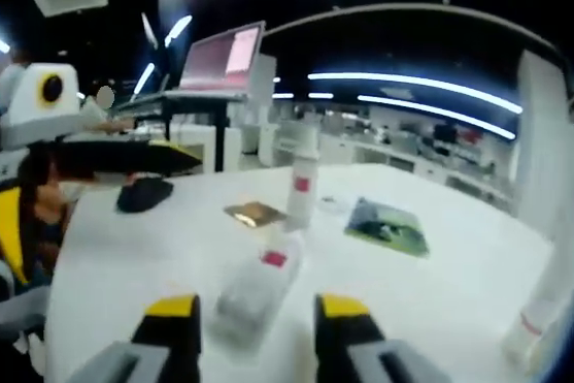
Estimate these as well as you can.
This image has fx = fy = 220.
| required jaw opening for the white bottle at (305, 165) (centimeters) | 3 |
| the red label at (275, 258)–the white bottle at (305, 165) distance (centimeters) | 12 |
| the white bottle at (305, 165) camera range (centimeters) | 23 |
